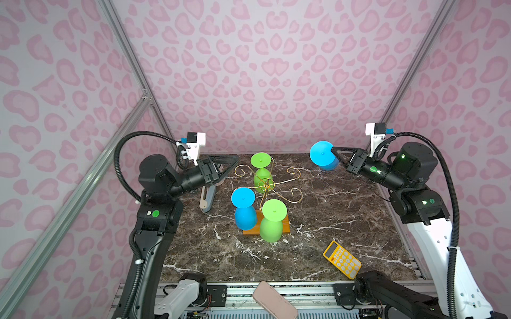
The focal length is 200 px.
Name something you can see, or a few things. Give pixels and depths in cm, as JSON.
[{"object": "orange wooden rack base", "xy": [285, 224], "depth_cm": 91.8}, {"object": "gold wire glass rack", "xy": [268, 184], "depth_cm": 68.7}]
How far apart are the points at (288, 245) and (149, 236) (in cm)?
60.9
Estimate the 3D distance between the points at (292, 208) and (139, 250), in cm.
70.8
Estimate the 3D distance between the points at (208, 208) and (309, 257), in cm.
51.2
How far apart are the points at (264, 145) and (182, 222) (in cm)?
62.0
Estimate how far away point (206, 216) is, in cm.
96.5
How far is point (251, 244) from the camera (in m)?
0.878
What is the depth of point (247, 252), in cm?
85.8
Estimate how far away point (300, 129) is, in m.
1.135
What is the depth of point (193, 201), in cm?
101.9
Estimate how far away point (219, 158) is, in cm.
49.4
